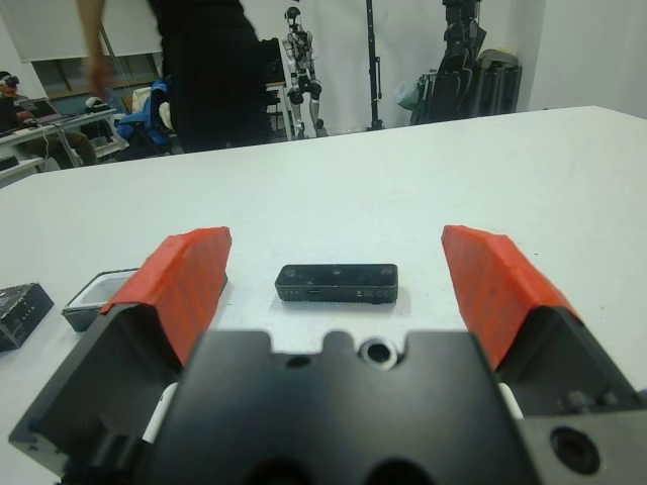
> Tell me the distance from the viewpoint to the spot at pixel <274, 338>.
19.7 cm
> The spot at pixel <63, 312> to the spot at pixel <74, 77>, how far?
424.0 cm
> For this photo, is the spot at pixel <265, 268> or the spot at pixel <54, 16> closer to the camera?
The spot at pixel <265, 268>
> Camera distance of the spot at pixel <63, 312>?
21.4 cm
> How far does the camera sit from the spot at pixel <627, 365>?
15.3 cm
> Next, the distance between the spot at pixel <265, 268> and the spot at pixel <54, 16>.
441.6 cm
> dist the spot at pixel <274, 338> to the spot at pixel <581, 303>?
19.8 cm
